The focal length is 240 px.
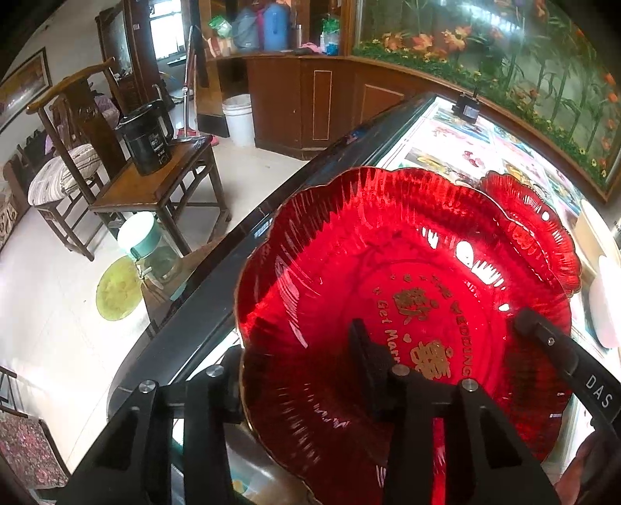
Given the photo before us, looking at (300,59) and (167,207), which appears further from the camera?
(300,59)

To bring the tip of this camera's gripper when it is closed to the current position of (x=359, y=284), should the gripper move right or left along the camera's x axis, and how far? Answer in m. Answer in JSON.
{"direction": "right", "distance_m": 0.032}

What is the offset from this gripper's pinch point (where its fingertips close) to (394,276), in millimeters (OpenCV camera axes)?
(57, -26, 19)

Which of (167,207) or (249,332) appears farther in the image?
(167,207)

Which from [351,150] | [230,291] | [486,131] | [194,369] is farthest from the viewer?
[486,131]

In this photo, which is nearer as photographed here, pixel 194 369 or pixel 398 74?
pixel 194 369

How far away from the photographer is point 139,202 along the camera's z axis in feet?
1.921

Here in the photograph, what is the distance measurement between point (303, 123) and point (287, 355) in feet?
4.870

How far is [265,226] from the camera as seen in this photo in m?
0.176

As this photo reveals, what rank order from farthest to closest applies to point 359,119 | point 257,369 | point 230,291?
point 359,119, point 230,291, point 257,369

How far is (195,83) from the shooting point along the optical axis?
1.390 metres

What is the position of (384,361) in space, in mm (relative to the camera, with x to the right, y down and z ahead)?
(30, 38, 85)

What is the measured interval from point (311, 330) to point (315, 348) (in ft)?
0.033

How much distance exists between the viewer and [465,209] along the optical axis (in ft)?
0.501

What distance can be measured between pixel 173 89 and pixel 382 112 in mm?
3928

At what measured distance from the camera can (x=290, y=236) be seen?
0.129 metres

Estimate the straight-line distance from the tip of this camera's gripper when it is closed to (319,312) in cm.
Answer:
1.0

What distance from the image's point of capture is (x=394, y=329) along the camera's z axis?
0.128 meters

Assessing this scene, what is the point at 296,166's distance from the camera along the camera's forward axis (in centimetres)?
145.3

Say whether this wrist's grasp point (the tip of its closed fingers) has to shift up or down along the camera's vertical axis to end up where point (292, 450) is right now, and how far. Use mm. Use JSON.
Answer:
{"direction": "down", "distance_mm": 42}

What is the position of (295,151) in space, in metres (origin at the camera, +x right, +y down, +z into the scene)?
(-0.082, -0.743, 1.471)

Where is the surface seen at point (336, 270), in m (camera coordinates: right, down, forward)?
(0.018, 0.004, 0.147)

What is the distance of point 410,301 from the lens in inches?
5.48

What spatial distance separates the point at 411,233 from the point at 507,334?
4.24 inches

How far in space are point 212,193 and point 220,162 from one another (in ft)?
1.495

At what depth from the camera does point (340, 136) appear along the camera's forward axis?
1.382 metres

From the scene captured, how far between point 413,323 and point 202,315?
0.417 ft
